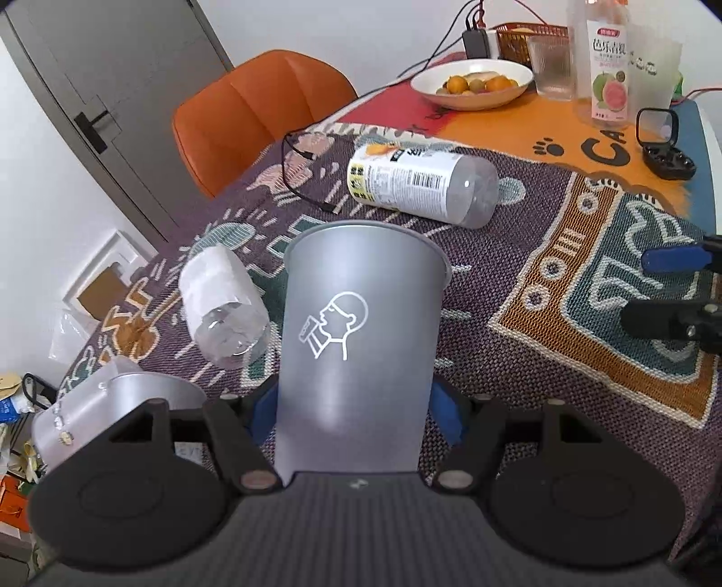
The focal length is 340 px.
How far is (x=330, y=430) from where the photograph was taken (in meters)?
0.108

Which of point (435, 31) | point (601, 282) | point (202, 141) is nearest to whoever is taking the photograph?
point (601, 282)

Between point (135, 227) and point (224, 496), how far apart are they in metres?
1.738

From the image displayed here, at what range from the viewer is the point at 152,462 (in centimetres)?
5.7

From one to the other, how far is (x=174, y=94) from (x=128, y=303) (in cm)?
138.4

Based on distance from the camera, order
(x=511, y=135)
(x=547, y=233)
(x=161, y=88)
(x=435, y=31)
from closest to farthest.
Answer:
(x=547, y=233), (x=511, y=135), (x=435, y=31), (x=161, y=88)

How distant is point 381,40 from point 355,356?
3.554ft

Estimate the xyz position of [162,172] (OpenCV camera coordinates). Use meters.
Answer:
(-0.956, -0.632, 1.351)

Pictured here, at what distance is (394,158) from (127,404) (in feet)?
0.945

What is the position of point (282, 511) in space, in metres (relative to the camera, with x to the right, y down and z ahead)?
(-0.013, 0.037, 0.050)

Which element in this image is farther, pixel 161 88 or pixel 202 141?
pixel 161 88

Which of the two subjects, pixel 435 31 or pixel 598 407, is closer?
pixel 598 407

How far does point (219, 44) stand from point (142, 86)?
444 millimetres

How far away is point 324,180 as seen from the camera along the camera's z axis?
0.405 meters

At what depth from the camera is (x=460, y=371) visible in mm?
210

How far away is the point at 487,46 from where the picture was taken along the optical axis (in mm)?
467

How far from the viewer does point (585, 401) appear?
16.7 centimetres

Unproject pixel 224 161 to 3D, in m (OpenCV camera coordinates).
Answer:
(-0.294, -0.308, 0.652)

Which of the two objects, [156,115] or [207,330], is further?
[156,115]

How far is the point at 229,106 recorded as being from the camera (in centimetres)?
66.8

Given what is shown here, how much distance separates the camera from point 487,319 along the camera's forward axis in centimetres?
22.5

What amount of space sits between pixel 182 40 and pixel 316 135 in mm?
1406

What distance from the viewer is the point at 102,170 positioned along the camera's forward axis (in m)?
1.120
